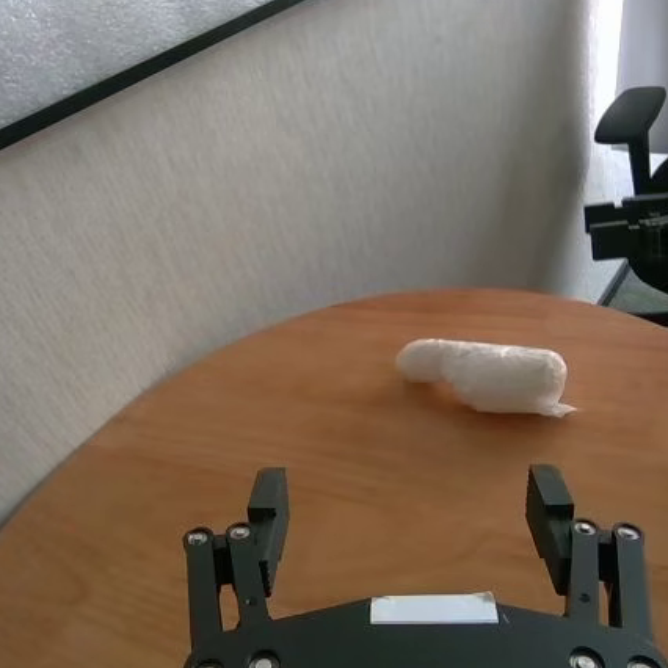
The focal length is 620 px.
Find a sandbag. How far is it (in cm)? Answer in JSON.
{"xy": [486, 375], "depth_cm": 41.8}
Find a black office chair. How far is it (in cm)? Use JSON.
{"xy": [642, 121], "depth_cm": 110.2}
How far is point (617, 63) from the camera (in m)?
1.22
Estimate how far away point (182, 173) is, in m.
0.54
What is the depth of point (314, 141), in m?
0.66
